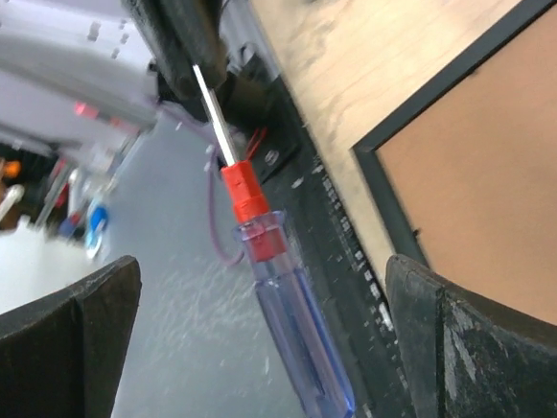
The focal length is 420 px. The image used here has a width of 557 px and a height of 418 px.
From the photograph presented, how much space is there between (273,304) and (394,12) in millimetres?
366

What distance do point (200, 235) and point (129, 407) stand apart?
10.97 inches

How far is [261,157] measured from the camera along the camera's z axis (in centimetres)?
50.9

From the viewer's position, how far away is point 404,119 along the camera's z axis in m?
0.342

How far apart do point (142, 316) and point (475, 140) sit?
1.774ft

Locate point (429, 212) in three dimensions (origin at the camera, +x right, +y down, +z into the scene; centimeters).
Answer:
(11.0, 0.3, 30.7)

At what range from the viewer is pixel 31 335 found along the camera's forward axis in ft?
0.256

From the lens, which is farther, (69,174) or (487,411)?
(69,174)

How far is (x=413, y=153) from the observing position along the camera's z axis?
33.1 centimetres

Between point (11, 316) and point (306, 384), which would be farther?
point (306, 384)

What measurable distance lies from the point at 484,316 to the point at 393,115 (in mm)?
285

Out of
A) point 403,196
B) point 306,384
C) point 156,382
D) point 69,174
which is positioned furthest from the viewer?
point 69,174

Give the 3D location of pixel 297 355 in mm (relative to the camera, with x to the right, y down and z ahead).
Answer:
(7, 54, 152)

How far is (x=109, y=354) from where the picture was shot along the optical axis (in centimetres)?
11.6

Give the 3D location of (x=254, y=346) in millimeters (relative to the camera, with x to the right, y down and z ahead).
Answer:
(-25, 143, 428)

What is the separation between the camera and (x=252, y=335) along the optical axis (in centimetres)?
43.7

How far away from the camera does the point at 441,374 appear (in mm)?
103

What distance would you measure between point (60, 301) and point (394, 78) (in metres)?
0.366

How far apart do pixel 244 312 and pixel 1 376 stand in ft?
1.302

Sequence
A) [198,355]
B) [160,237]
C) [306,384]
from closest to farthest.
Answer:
[306,384], [198,355], [160,237]

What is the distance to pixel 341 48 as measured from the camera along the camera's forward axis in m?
0.463

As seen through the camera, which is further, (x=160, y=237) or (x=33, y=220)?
(x=33, y=220)

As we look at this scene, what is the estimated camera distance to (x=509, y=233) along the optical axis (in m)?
0.261
